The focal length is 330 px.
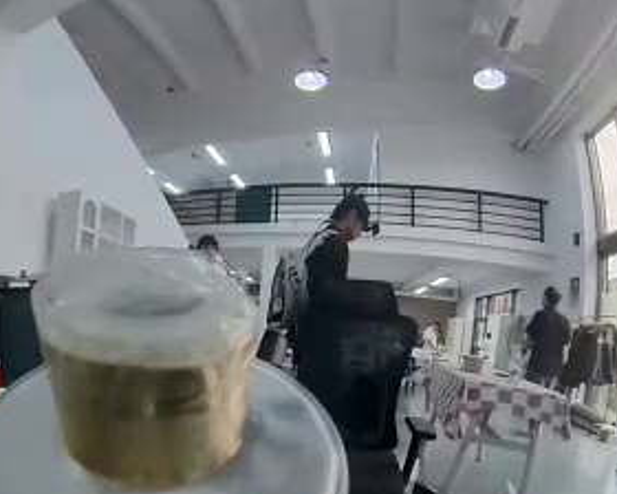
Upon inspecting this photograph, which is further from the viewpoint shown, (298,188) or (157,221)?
(298,188)

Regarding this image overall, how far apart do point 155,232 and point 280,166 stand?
4.620 metres

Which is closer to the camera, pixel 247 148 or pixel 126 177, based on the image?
pixel 126 177

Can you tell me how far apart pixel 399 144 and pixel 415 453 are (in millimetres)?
6868

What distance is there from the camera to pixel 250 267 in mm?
6953

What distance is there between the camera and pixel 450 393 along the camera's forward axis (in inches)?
75.68

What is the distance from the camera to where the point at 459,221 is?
6.599m

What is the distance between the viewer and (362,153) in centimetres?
827.2

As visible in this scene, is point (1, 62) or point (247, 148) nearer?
point (1, 62)

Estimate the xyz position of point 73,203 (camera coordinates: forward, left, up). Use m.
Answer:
(2.421, 1.907, 0.486)

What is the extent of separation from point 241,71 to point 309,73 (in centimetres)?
183.3

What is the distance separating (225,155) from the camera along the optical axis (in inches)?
307.41

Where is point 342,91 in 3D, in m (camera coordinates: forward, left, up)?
(7.295, -0.823, 3.148)

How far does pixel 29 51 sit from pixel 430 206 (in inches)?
251.20

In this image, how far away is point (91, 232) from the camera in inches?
100.94

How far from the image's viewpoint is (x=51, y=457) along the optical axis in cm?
3.9

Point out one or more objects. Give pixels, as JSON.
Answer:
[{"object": "bottle", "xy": [146, 448]}]

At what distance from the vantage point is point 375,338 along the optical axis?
1.517 metres
